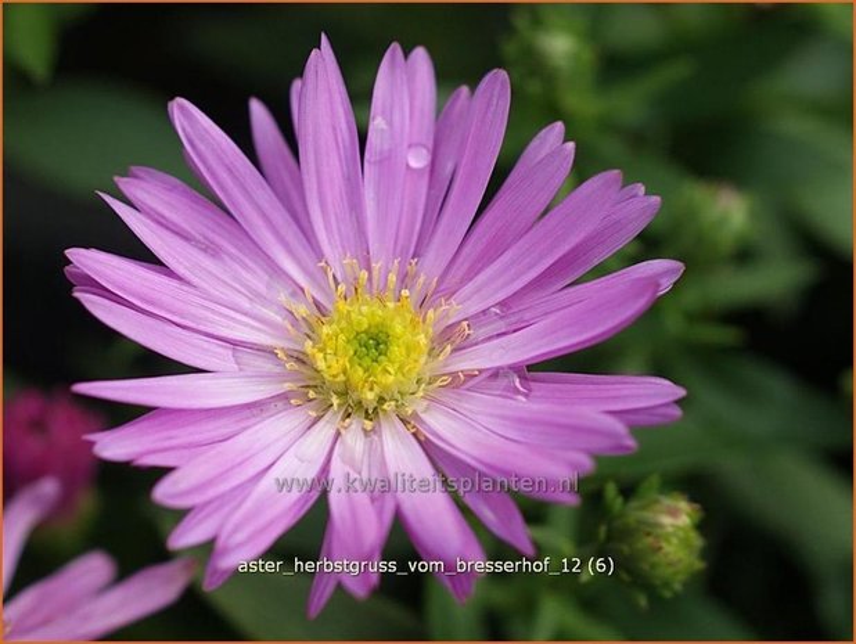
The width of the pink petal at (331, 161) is four millimetres.
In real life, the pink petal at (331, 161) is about thirteen millimetres long.
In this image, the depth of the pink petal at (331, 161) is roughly one hundred eight millimetres.
